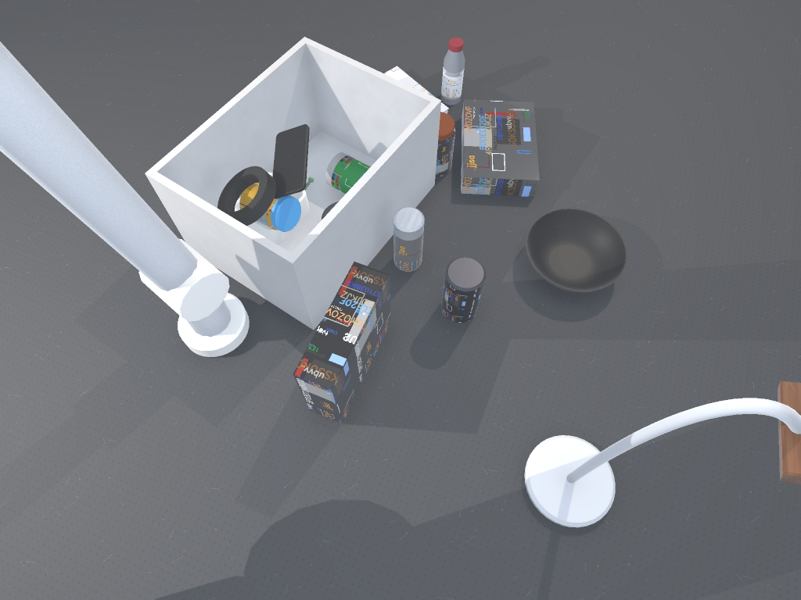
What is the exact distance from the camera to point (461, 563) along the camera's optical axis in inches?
31.93

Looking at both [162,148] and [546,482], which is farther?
[162,148]

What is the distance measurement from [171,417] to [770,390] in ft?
3.27

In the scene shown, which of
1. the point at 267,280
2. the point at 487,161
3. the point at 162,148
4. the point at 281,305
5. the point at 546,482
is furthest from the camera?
the point at 162,148

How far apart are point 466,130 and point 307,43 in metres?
0.35

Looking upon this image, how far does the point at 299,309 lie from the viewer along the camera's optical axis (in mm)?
950

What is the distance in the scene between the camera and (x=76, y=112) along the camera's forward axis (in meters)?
1.25

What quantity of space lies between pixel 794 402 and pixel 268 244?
0.66 metres

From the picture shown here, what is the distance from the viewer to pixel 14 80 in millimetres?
473

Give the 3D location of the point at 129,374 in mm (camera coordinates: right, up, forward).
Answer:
(-462, -127, 952)

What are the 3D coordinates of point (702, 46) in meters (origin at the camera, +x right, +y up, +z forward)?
(0.735, 0.617, 1.359)

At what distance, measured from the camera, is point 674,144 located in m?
1.21

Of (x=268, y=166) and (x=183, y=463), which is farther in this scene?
(x=268, y=166)

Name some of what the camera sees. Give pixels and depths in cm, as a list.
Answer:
- box [499, 148]: 113.0 cm

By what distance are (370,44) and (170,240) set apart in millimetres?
860

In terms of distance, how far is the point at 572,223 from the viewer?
107.2 cm

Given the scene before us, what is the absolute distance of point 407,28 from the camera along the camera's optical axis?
139.2 cm

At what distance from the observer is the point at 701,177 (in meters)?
1.16
